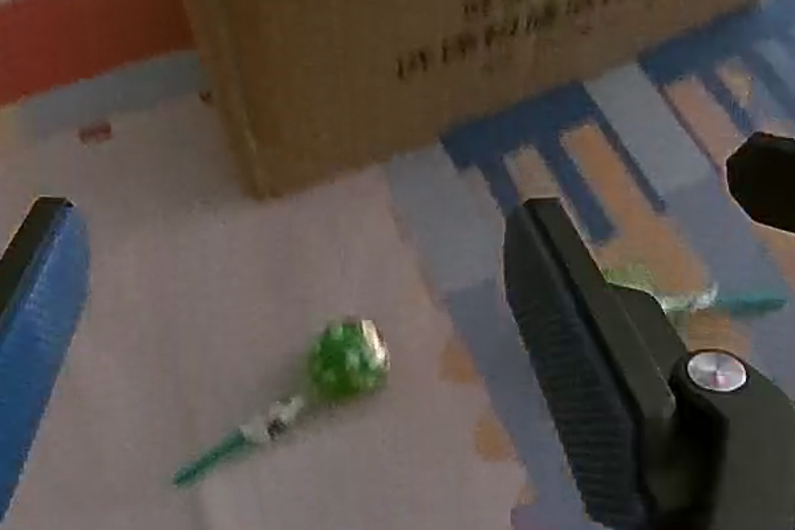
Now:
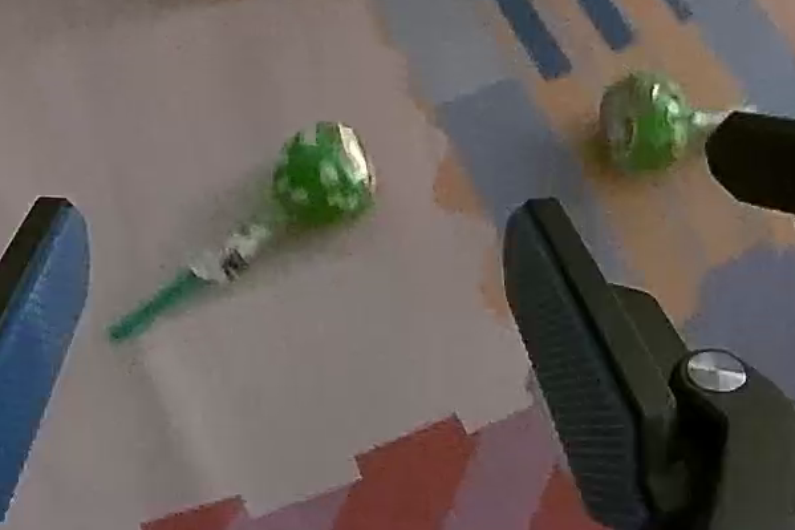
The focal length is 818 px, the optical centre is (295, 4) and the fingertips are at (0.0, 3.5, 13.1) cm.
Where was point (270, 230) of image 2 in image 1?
[305, 400]
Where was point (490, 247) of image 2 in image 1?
[484, 410]
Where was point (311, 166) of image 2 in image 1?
[338, 353]
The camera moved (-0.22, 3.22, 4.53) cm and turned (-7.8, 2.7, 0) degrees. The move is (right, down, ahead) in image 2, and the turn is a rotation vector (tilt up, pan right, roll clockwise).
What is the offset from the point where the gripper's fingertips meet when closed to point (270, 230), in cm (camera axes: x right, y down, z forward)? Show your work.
Match in image 1: (305, 400)
Lens distortion: too large to triangulate
Depth ≈ 19.1 cm
Right of the camera = (x - centre x) * depth / focal length = (270 - 295) * 19.1 / 818 = -0.6 cm
Down from the camera = (y - centre y) * depth / focal length = (230 - 4) * 19.1 / 818 = 5.3 cm
From the fingertips = (right, down, depth) - fingertips = (-0.6, 5.3, 19.1) - (0.0, 3.5, 13.1) = (-0.6, 1.8, 6.0) cm
Between the fingers? no
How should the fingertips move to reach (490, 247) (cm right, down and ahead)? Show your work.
Match in image 1: (484, 410)
Lens distortion: too large to triangulate
Depth ≈ 19.3 cm
Right of the camera ≈ 4.8 cm
Down from the camera ≈ 6.0 cm
From the fingertips = (right, down, depth) - fingertips = (4.8, 6.0, 19.3) - (0.0, 3.5, 13.1) = (4.8, 2.5, 6.2) cm
Between the fingers? no
